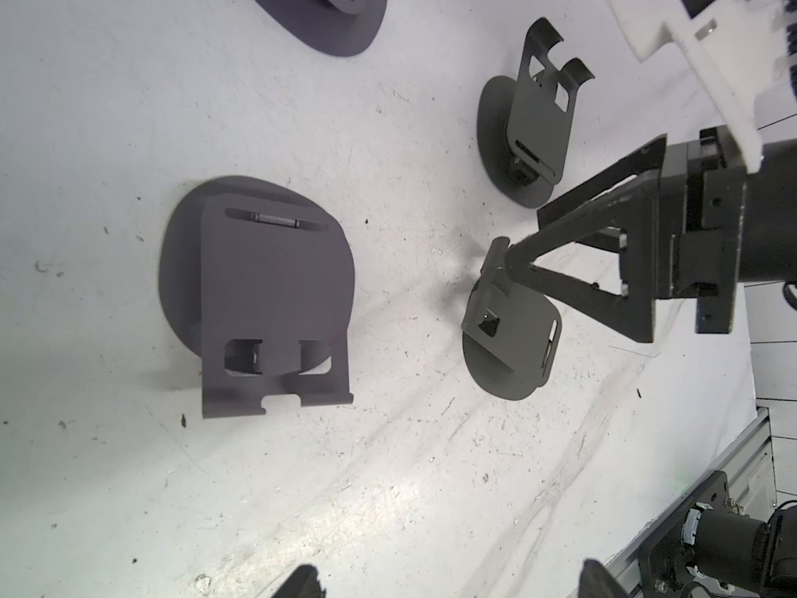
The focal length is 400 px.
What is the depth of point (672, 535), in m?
0.396
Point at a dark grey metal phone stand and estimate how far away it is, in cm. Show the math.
Position in the image: (521, 119)
Endpoints: (481, 94), (571, 123)
Size in the image = √((571 − 481)² + (123 − 94)²) = 95 px
Real size ≈ 6.8 cm
Distance = focal length × real size ÷ size in the image = 400 × 6.8 ÷ 95 = 28.6 cm
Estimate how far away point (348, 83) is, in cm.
20.9
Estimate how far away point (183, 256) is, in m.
0.157
